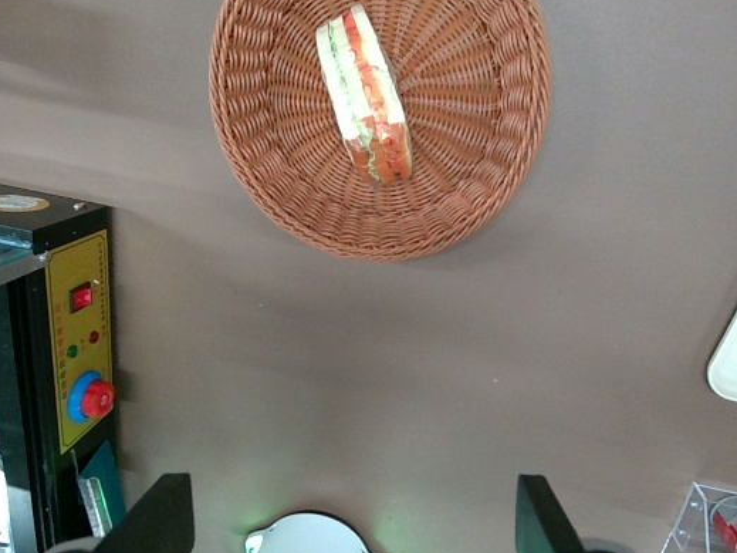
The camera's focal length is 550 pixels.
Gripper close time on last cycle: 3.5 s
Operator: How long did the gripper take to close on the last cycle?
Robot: 3.5 s
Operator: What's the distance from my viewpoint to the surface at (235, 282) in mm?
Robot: Around 619 mm
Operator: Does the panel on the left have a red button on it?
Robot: Yes, there's a red button on it.
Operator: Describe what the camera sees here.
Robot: A top-down view of a grey surface with a wrapped sandwich in a round wicker basket, a black machine with a yellow control panel on the left, and dark gripper fingers at the bottom edge.
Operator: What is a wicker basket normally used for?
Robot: It's used for holding or serving things like bread and other food.
